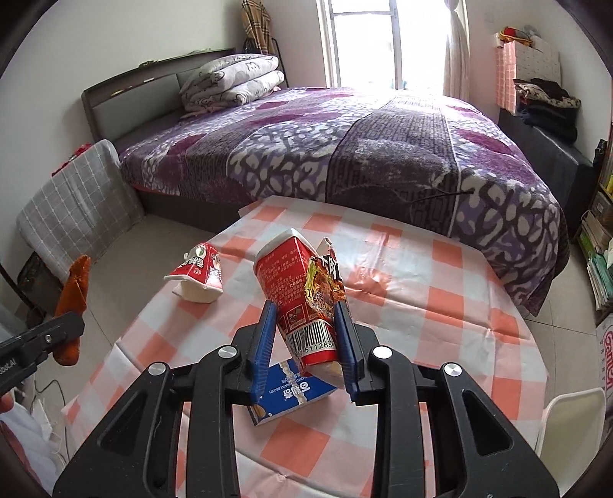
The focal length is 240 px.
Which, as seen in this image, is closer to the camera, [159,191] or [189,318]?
[189,318]

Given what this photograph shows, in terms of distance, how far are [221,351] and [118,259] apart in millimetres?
1169

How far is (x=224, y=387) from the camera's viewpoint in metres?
0.06

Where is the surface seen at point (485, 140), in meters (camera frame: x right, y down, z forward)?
(0.523, -0.321, 0.485)

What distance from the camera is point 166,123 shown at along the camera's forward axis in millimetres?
1334

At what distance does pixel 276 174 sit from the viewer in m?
0.52

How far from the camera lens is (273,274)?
0.445ft

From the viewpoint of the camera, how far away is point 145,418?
0.131ft

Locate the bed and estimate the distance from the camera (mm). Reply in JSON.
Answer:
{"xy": [345, 153], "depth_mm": 453}

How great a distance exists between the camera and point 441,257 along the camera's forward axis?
335mm

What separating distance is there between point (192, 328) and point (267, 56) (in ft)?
6.53

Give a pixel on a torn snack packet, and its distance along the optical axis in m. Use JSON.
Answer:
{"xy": [324, 287], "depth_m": 0.119}

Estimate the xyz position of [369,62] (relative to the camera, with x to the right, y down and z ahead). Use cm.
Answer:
(64.1, -192.0, 178.3)

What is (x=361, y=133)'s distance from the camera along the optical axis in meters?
0.51

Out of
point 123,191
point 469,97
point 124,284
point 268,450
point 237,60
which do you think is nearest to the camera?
point 268,450

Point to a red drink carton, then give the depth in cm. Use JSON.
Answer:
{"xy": [293, 291], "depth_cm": 11.9}

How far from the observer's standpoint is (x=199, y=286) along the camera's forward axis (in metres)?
0.30

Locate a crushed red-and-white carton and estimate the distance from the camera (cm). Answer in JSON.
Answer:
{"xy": [197, 278], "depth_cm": 30.2}

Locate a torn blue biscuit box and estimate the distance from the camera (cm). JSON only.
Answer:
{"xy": [291, 391], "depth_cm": 21.3}

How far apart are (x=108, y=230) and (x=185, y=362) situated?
3.727ft

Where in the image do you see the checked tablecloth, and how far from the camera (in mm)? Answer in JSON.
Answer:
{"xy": [441, 307], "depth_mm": 270}

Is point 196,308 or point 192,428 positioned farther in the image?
point 196,308

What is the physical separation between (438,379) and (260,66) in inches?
75.22
